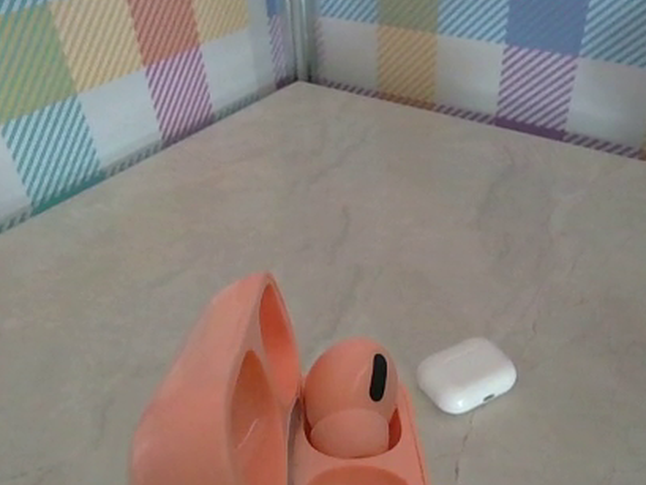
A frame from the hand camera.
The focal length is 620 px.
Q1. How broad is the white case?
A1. About 5.7cm.

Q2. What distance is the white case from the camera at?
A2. About 38.9cm.

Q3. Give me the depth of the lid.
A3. About 6.0cm.

